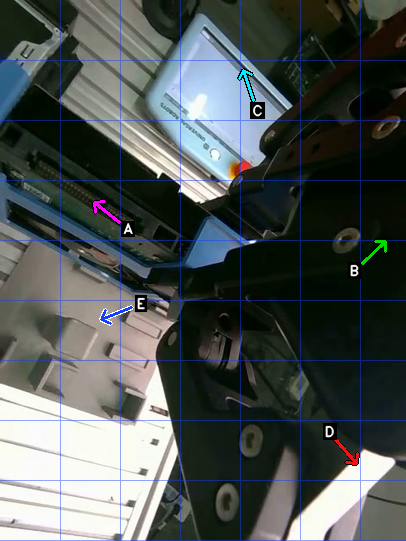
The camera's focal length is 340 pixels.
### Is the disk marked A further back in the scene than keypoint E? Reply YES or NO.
NO

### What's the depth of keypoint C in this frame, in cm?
approximately 55.3 cm

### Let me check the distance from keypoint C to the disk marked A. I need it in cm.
approximately 54.0 cm

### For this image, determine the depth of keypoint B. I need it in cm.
approximately 6.6 cm

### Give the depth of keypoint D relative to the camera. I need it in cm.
approximately 6.2 cm

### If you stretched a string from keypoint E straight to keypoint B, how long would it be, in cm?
approximately 39.9 cm

